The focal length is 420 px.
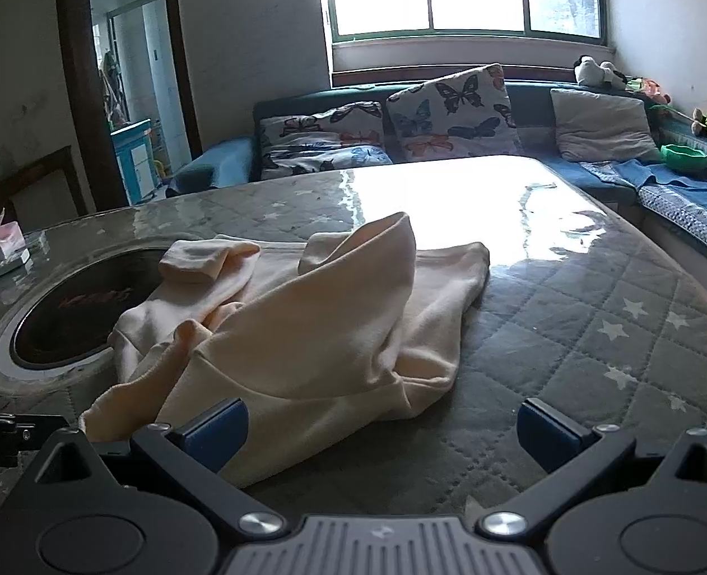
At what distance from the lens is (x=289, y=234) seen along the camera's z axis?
447 mm

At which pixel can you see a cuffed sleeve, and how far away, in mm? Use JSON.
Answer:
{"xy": [203, 261], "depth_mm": 343}

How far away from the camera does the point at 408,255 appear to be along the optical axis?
0.274 metres

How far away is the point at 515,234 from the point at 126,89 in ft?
14.576

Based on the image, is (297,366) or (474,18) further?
(474,18)

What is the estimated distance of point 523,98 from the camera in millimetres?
1844

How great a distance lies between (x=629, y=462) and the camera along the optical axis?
0.067 m

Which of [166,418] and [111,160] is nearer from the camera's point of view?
[166,418]

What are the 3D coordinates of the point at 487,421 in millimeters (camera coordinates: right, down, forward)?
(67, 68, 195)

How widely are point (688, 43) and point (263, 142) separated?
7.914 feet

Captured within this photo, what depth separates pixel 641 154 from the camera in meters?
1.600

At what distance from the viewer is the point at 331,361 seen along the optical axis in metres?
0.206

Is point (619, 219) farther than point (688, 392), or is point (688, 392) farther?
point (619, 219)

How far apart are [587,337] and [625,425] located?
7.9 centimetres

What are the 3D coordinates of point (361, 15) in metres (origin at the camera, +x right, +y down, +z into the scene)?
(0.019, -1.843, 2.368)

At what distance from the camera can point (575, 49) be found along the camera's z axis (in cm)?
223.3

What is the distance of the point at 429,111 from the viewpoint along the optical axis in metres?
1.823

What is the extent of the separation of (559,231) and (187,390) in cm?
36.3
